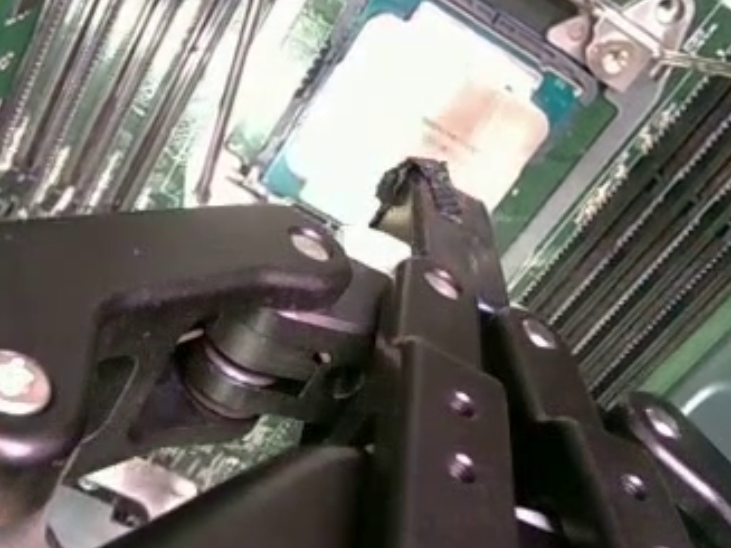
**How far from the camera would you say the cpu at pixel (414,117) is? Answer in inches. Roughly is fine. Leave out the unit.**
7

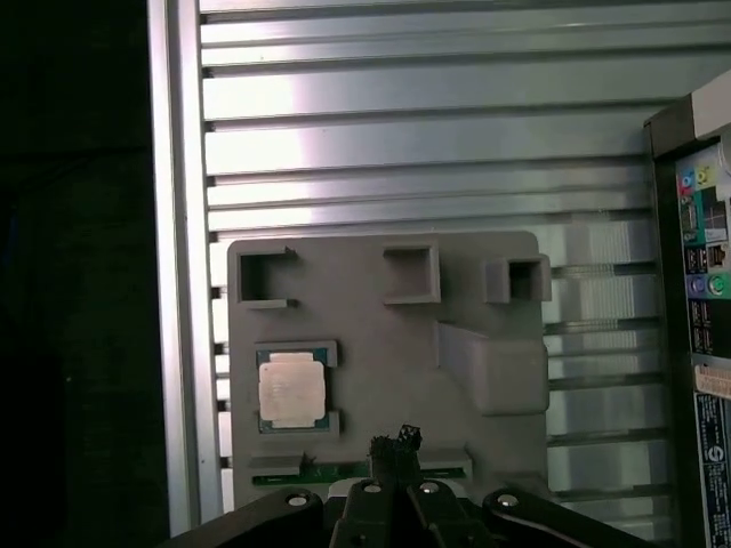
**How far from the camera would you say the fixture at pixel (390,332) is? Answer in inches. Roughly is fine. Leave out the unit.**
12

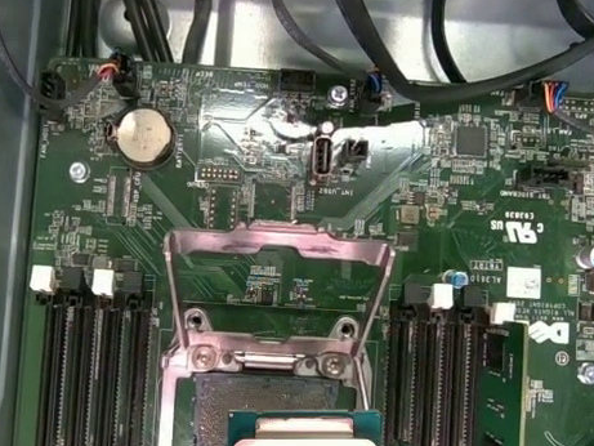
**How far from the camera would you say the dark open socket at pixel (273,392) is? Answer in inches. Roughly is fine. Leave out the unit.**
7

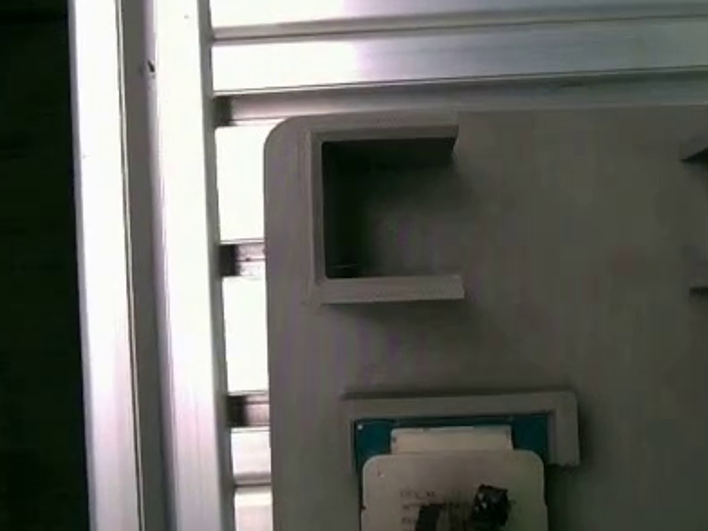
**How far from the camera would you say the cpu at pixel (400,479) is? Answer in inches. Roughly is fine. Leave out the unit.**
7

